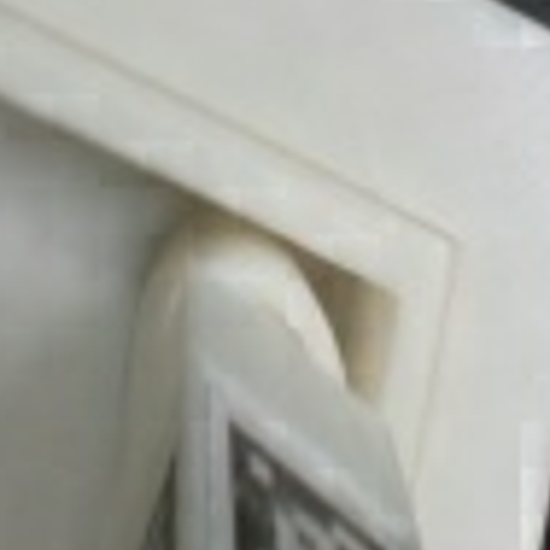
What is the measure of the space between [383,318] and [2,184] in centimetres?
6.3

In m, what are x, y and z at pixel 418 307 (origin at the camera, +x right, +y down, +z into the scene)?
(0.021, 0.003, 0.134)

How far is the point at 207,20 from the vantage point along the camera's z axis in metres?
0.127

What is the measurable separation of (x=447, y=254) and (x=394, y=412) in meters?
0.015

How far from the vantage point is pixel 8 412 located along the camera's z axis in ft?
0.505

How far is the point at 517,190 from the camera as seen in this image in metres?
0.135

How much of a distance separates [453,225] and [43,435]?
7.1 centimetres

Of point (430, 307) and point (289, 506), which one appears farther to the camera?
point (430, 307)

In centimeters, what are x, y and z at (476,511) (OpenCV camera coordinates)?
(3.0, 2.0, 13.9)

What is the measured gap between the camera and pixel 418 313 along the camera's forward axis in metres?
0.134

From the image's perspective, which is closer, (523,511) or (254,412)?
(254,412)

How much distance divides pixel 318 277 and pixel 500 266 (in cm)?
2.7

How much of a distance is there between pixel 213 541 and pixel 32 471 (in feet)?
0.262

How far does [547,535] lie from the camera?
0.173 metres

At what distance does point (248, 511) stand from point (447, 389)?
0.174ft

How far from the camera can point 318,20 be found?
129 millimetres

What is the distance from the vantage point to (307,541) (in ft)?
0.309

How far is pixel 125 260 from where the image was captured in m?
0.154

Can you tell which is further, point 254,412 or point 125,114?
point 125,114

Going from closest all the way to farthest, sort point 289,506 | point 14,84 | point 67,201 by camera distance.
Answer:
point 289,506
point 14,84
point 67,201

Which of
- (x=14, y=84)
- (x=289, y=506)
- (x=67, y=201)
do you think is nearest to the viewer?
(x=289, y=506)

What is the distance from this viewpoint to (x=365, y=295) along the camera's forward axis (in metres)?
0.137

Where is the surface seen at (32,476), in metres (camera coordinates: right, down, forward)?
(-0.041, 0.019, 0.156)
